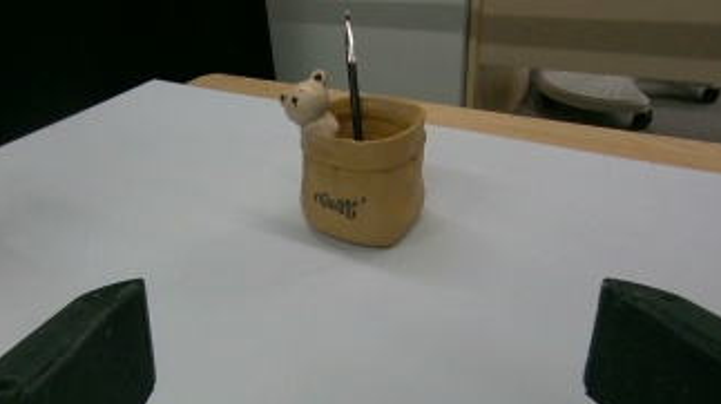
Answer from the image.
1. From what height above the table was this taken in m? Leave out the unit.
0.195
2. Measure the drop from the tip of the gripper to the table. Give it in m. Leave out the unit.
0.119
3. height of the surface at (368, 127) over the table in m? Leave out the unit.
0.056
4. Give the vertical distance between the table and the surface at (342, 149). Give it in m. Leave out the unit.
0.071
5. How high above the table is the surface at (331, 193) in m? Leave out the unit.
0.040
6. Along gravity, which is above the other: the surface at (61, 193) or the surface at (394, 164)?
surface at (394, 164)
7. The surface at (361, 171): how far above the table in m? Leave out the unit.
0.058
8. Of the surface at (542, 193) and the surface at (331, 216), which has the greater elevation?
surface at (331, 216)
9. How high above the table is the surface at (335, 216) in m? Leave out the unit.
0.024
